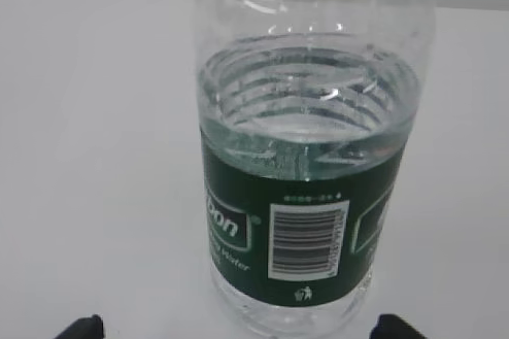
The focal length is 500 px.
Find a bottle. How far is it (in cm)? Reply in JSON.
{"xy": [302, 204], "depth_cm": 13.4}
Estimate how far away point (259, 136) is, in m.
0.125
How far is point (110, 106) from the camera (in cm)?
30.3
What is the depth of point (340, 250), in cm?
14.9
